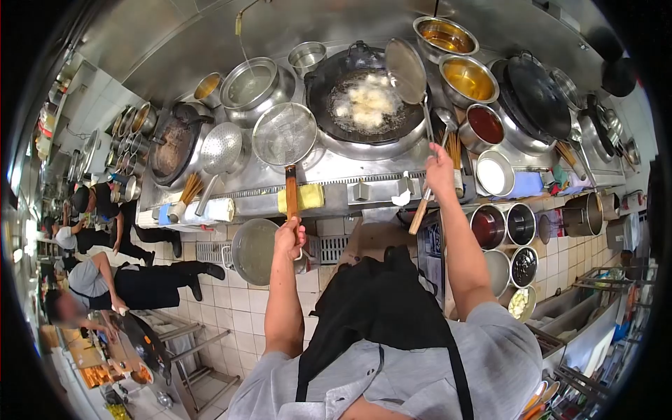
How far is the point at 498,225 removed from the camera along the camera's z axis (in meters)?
0.606

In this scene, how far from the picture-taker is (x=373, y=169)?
82.2 centimetres

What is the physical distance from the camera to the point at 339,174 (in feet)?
2.790

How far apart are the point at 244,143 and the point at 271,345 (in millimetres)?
850

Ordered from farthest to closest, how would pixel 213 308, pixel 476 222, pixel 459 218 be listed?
pixel 213 308
pixel 476 222
pixel 459 218

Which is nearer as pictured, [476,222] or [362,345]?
[362,345]

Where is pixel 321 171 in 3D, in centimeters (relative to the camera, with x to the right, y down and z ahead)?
(-5.8, -15.6, 86.8)

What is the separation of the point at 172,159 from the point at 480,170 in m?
1.559

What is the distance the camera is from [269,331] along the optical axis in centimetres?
41.3

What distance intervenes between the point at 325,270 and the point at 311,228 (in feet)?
1.043

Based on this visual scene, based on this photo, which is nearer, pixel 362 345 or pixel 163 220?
pixel 362 345

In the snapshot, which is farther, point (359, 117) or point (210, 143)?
point (210, 143)

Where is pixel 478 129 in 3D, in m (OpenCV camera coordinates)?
(0.507, -0.284, 0.604)

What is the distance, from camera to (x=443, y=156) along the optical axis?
45.1 centimetres

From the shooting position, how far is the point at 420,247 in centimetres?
118.4

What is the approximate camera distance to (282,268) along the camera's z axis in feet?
1.734

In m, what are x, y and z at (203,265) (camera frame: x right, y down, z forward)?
(-1.137, 0.480, 1.551)

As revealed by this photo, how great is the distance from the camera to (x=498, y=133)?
0.587 metres

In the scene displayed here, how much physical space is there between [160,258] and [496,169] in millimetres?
2648

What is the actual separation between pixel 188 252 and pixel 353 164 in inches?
69.58

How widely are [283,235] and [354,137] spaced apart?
0.429 m

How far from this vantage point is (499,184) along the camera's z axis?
615mm

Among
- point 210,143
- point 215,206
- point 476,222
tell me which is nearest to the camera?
point 476,222
